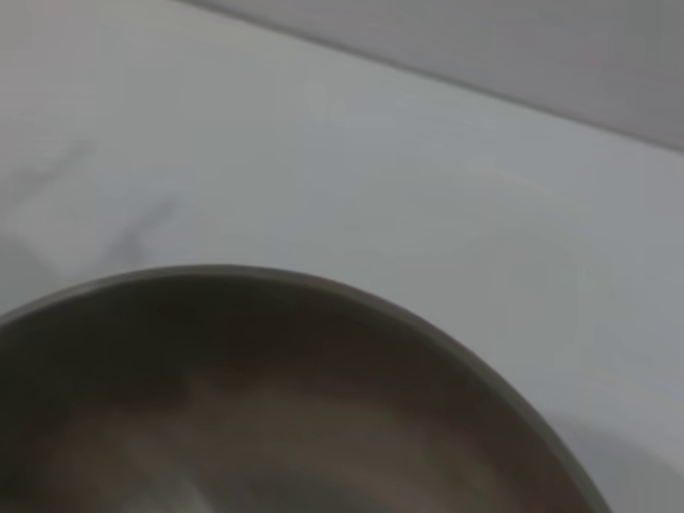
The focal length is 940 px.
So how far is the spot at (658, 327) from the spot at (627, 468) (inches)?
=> 2.2in
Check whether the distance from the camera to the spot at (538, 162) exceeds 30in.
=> nope
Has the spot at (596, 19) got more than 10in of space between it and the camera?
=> yep
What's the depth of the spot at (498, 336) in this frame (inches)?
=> 13.7in
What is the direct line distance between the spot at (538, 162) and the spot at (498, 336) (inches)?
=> 3.4in
